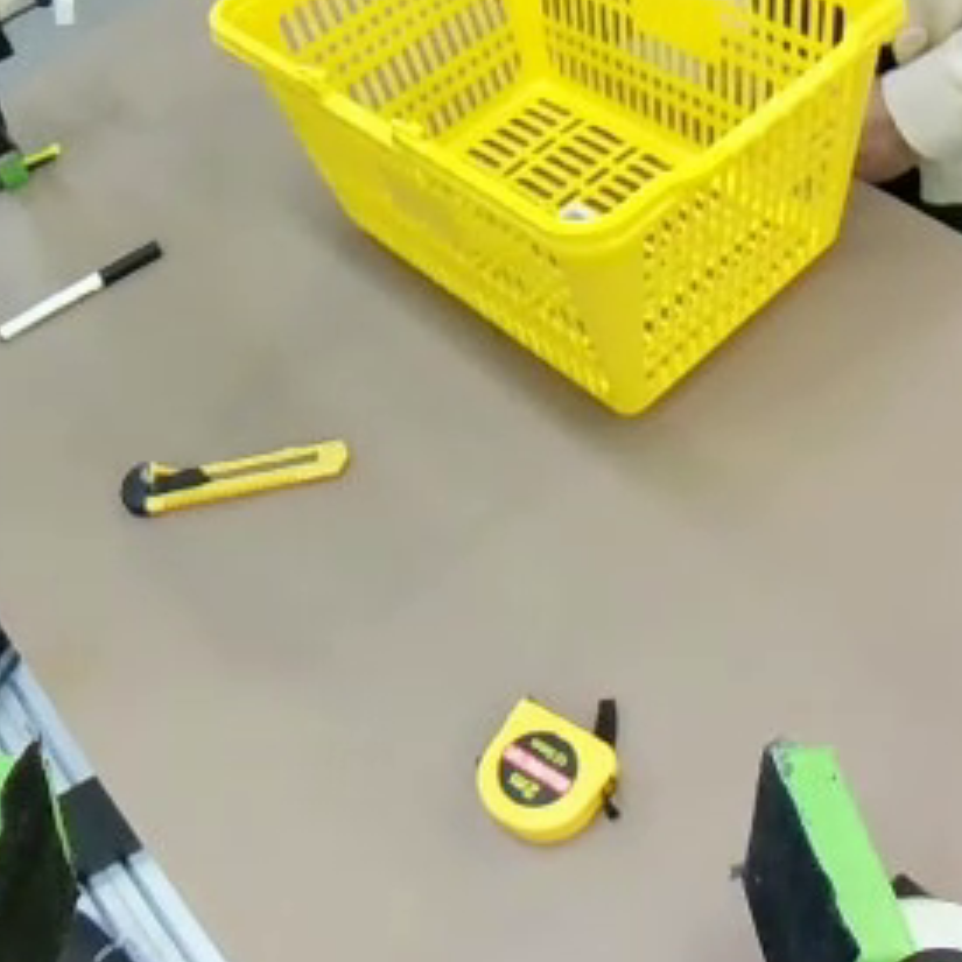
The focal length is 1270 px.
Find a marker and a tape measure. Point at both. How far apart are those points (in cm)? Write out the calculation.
Marker: pixel (117, 271), depth ~ 91.4 cm
Tape measure: pixel (543, 771), depth ~ 57.4 cm
Difference in the image plane ~ 37.9 cm
Depth difference = 91.4 - 57.4 = 34.0 cm
Straight-line distance = sqrt(difference in the image plane**2 + depth difference**2) = sqrt(37.9**2 + 34.0**2) = 50.9 cm
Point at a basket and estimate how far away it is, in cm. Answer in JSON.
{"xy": [582, 89], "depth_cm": 89.4}
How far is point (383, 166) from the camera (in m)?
0.71
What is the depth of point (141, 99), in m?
1.06
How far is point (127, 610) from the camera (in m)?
0.72
